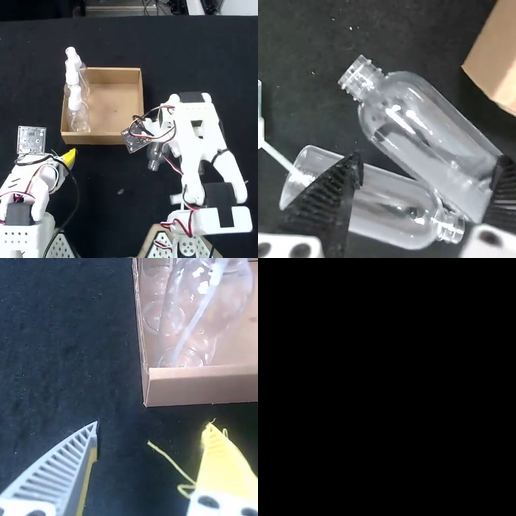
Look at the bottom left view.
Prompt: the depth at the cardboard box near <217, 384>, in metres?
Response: It's roughly 0.14 m from the lens.

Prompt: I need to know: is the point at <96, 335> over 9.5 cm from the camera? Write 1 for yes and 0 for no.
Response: 1

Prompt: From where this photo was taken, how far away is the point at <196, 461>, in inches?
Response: About 7 in.

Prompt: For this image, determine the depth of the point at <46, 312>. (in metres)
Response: It's roughly 0.22 m from the lens.

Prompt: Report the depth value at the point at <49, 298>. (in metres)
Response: Its depth is about 0.22 m.

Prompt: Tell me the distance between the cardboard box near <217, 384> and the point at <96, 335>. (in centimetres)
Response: Straight line: 11 cm.

